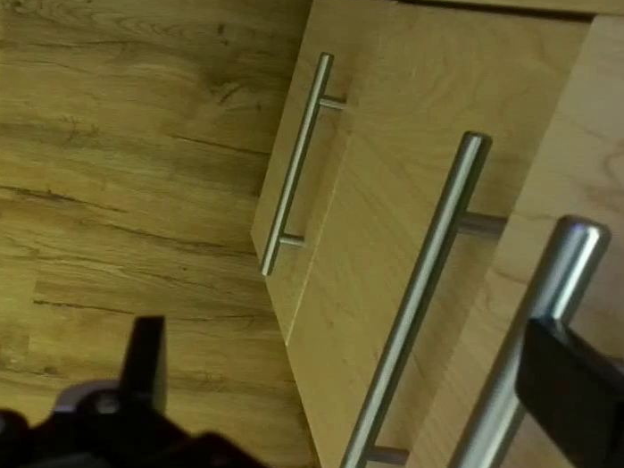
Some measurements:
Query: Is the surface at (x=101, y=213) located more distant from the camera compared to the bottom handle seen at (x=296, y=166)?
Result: yes
